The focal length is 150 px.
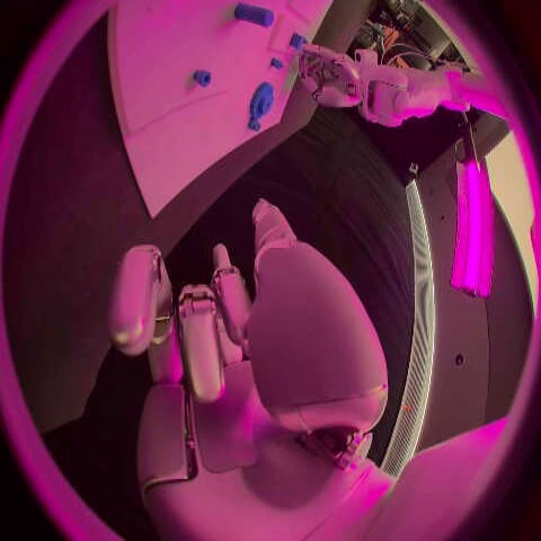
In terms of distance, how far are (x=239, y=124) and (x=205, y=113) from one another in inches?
3.86

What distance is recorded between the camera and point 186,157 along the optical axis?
0.570 ft

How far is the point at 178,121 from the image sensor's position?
12.4cm

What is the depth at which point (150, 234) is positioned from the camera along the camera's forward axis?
20.1 cm

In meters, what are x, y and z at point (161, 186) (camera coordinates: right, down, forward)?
(-0.140, -0.089, 0.164)

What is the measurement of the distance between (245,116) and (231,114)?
4.4cm

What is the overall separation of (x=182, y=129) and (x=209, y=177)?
131 mm

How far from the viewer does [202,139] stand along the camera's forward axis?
0.584 feet

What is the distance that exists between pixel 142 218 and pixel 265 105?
0.844 feet

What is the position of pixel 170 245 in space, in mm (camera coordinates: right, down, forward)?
(-192, -40, 271)

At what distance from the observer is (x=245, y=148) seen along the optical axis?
12.43 inches

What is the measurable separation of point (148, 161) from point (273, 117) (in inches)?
12.90

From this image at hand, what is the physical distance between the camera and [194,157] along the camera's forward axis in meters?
0.189

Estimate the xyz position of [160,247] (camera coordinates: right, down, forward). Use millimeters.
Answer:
(-191, -33, 237)

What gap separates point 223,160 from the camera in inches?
10.72

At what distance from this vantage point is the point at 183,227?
0.284 meters

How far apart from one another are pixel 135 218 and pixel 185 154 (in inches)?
3.77

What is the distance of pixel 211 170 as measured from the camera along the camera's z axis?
0.257m
